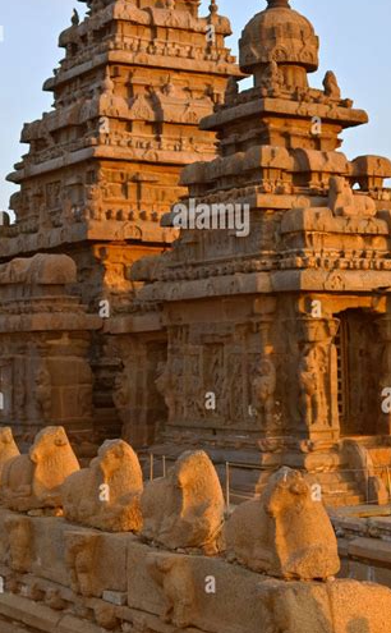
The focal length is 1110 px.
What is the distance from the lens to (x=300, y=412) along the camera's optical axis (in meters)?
15.7

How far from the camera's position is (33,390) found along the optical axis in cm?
2066

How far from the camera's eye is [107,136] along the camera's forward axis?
24182 millimetres

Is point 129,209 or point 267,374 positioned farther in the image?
point 129,209

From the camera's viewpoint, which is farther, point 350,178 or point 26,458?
point 350,178

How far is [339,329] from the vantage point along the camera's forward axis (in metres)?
17.4

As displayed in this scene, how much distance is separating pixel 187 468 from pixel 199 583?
0.94 metres

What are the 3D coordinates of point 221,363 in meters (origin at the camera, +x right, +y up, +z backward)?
(0.40, -0.71, -16.96)

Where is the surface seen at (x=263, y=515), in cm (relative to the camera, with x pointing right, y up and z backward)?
(49, -143, -812)

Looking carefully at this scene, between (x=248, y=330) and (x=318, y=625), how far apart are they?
29.3 feet

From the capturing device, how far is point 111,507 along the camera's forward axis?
33.6ft

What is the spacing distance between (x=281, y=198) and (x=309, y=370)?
270cm

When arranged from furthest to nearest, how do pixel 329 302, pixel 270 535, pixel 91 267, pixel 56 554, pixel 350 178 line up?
pixel 91 267, pixel 350 178, pixel 329 302, pixel 56 554, pixel 270 535

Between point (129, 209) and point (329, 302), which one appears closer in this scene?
point (329, 302)

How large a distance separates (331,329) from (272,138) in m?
3.99

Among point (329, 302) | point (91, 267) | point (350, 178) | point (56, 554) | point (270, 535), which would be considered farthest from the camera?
point (91, 267)

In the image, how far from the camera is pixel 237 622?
323 inches

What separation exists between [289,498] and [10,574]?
4.46 m

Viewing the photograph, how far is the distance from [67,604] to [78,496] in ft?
3.18

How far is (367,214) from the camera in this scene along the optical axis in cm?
1658

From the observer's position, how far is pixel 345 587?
771 centimetres

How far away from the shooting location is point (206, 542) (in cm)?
898

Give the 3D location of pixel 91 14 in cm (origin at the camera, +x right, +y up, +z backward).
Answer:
(-257, 741, -2707)
